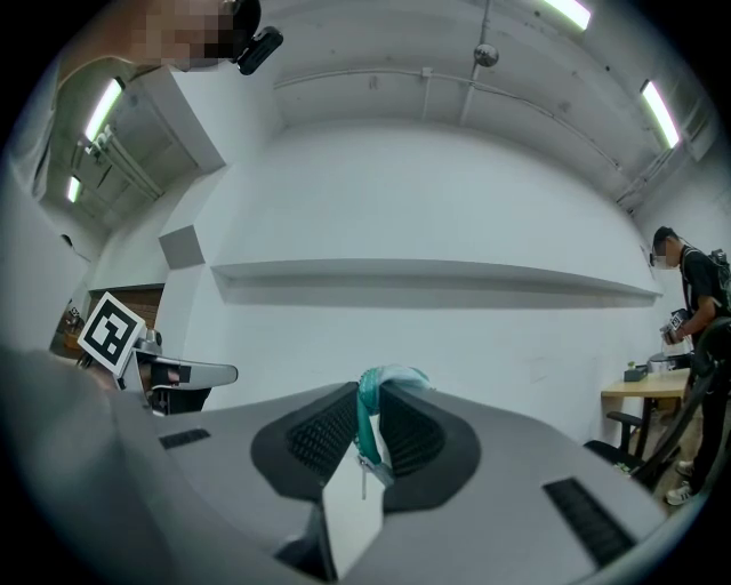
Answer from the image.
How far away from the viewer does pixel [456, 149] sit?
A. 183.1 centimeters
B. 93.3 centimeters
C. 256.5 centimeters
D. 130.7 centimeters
B
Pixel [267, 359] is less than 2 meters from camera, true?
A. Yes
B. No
A
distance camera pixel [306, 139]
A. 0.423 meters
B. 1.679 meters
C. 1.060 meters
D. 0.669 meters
C
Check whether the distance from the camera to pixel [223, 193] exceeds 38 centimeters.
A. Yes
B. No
A
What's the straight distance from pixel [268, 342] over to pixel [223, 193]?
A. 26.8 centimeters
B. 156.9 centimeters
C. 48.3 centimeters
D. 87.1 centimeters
D
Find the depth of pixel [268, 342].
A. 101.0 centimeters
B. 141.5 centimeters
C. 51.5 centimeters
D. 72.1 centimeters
D
